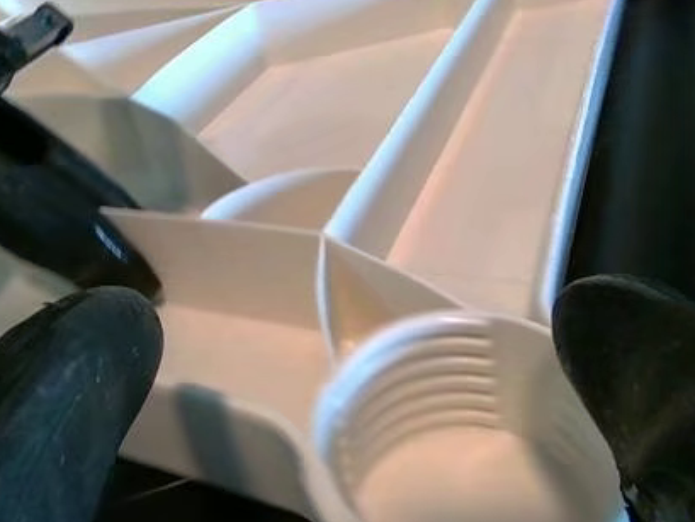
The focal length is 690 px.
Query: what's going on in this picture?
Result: a close-up of a pale divided tray with several compartments and a round ridged section at the front, with dark gripper fingers at the edges.
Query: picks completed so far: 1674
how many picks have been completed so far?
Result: 1674 picks have been completed so far.
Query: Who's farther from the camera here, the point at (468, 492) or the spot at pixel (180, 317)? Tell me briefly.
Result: the spot at pixel (180, 317)
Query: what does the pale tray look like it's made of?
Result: it looks like it's made of smooth molded plastic.
